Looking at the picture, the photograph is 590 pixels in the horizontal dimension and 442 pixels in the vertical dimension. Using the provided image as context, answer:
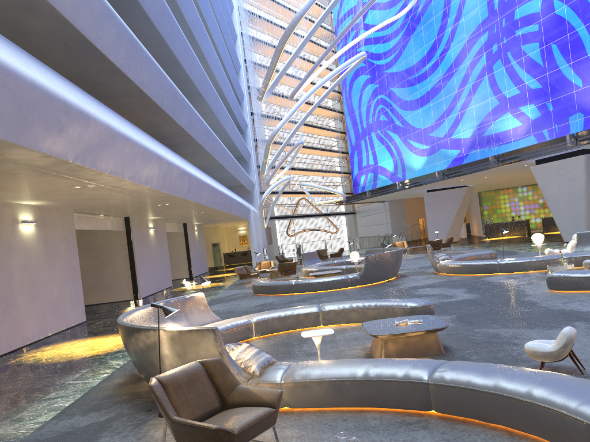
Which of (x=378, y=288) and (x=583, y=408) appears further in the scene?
(x=378, y=288)

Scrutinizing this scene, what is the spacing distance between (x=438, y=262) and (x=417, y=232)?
34.6 m

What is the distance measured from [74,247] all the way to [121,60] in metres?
6.51

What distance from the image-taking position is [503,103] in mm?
27076

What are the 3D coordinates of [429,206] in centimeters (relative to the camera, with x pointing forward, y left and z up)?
(3846, -1013, 238)

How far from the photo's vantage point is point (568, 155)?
2365 centimetres

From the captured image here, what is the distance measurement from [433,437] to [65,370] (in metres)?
6.83

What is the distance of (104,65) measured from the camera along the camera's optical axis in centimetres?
1302

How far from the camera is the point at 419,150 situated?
35.4 m

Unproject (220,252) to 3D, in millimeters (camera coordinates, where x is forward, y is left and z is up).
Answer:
(44332, 6428, -1211)

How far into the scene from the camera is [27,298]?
12.4 metres

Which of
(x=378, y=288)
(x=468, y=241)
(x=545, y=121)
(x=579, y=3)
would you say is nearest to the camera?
(x=378, y=288)

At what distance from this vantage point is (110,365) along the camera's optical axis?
349 inches

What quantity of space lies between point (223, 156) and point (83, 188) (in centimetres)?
1524

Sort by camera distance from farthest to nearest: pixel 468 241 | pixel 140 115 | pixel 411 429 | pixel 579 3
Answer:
1. pixel 468 241
2. pixel 579 3
3. pixel 140 115
4. pixel 411 429

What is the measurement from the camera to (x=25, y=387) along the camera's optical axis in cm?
795

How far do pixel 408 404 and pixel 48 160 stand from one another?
6391 mm

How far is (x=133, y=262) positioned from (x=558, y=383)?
19.0 meters

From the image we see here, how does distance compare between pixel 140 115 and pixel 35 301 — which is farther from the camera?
pixel 140 115

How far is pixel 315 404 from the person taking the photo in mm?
5303

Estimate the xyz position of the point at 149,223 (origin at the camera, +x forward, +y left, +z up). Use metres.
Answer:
(23.55, 6.71, 0.71)

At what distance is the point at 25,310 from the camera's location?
12287 millimetres

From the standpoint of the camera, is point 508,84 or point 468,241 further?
point 468,241
